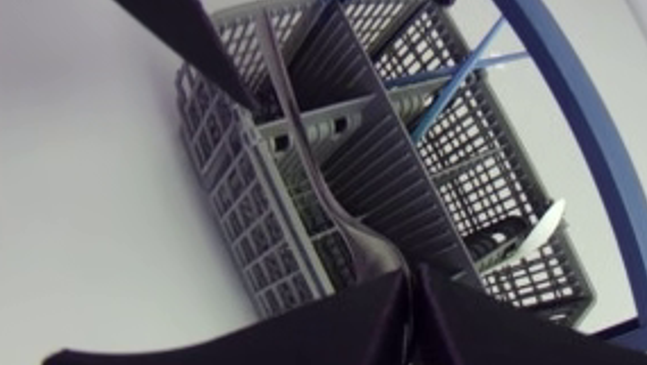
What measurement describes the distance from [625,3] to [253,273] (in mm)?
724

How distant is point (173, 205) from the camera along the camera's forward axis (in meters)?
0.32

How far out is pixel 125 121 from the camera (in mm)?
319

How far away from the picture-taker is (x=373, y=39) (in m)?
0.34

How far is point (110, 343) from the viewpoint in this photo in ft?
0.89

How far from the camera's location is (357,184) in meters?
0.30

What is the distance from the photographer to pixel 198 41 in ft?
0.38

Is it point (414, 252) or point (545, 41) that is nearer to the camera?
point (545, 41)

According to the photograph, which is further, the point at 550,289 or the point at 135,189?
the point at 135,189

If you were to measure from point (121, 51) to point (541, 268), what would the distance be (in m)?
0.31

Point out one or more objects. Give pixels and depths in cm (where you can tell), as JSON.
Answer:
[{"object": "silver utensil", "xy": [359, 232]}, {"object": "basket", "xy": [255, 184], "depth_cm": 22.8}]

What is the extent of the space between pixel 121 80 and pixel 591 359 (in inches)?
13.18

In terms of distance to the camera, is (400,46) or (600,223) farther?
(600,223)

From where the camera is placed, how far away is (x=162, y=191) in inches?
12.38

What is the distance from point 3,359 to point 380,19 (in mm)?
307

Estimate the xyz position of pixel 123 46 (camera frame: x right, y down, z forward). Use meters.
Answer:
(-0.143, -0.091, 0.335)

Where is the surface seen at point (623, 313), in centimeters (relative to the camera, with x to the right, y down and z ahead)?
(28.9, 13.7, 43.7)

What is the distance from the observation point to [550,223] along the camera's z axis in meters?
0.26
